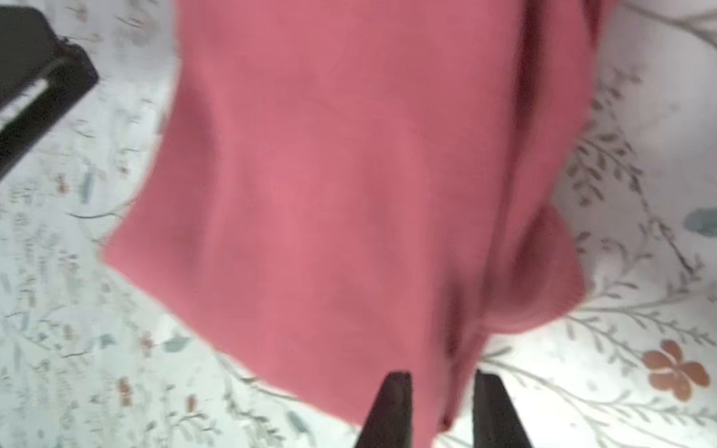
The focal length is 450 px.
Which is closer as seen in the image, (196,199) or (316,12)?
(316,12)

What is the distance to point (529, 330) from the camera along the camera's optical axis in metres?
0.132

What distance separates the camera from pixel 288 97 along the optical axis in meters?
0.131

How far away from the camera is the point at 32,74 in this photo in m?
0.147

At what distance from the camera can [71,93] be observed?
19.2 centimetres

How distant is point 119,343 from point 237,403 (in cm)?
13.2

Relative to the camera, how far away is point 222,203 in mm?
158

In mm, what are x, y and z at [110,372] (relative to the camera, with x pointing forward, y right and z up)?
(354, -159, -88)

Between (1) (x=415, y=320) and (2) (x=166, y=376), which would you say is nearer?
(1) (x=415, y=320)

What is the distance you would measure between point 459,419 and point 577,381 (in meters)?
0.044

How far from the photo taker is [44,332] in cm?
44.2

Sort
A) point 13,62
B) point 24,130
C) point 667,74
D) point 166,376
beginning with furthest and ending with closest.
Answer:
1. point 166,376
2. point 24,130
3. point 13,62
4. point 667,74

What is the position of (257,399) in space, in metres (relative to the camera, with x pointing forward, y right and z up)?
(0.238, -0.044, -0.075)

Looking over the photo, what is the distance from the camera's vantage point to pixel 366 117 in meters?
0.111

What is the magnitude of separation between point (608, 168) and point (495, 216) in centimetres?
4.3

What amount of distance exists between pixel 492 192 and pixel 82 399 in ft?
1.268

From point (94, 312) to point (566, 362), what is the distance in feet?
1.106

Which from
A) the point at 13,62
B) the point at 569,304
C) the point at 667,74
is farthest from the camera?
the point at 13,62

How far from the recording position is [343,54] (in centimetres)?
11.3

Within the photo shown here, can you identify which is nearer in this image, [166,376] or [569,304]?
[569,304]

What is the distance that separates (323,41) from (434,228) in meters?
0.056

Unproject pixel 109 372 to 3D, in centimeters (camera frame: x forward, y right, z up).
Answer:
(35.4, -16.0, -8.8)

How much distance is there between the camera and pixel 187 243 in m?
0.165
